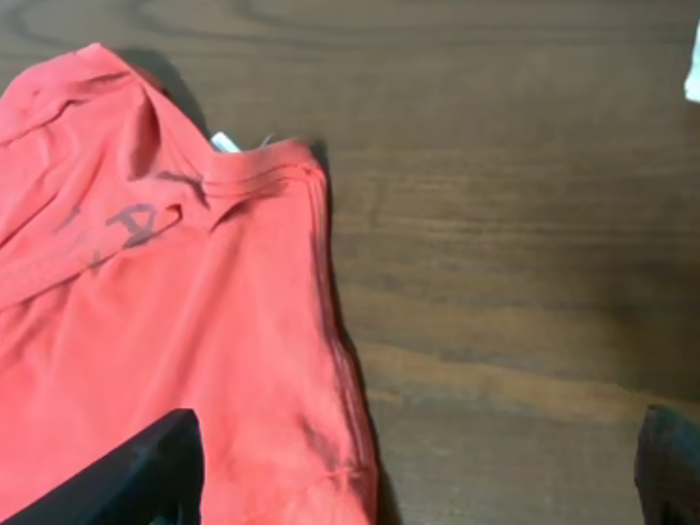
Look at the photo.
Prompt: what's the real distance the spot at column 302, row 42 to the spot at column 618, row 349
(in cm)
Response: 26.0 cm.

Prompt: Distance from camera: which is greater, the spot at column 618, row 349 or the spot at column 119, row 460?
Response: The spot at column 618, row 349.

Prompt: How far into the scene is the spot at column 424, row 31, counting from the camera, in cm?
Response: 34.8 cm.

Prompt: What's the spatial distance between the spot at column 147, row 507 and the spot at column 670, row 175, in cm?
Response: 26.0 cm.

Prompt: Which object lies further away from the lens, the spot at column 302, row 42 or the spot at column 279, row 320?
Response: The spot at column 302, row 42.

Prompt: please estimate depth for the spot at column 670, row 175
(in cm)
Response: 26.4 cm.

